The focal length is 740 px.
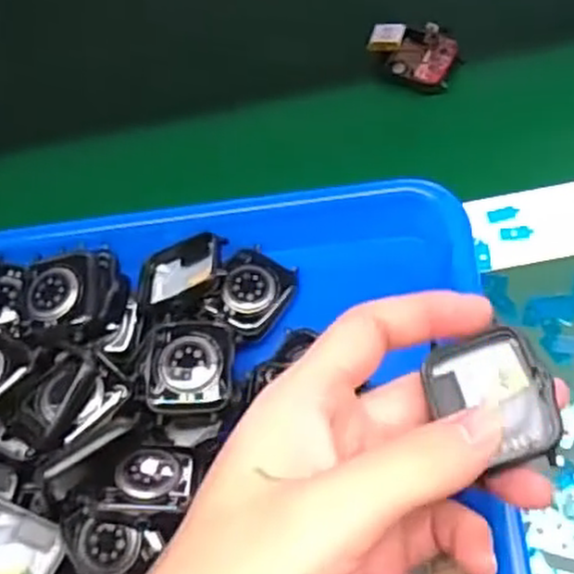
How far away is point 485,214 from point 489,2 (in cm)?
84.7

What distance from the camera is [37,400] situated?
0.333 m

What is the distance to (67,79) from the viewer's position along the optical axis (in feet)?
7.548

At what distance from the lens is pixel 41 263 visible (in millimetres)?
367

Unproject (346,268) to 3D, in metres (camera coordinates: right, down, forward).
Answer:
(0.030, -0.009, 0.363)

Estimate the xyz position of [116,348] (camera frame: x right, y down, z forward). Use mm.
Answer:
(-79, 28, 361)

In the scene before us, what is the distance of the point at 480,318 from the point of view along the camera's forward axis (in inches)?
9.56

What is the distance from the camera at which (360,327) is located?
23.9 cm

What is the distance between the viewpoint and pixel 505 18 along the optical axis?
1.091 metres

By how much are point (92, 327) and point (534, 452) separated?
20.9 cm

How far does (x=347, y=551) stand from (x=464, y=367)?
0.085 meters

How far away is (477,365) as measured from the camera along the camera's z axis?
24.2 centimetres

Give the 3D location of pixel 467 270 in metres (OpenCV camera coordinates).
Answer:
(0.083, -0.008, 0.330)

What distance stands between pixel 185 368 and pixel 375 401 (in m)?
0.112

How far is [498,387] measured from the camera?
23.9cm

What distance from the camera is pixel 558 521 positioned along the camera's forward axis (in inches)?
11.72
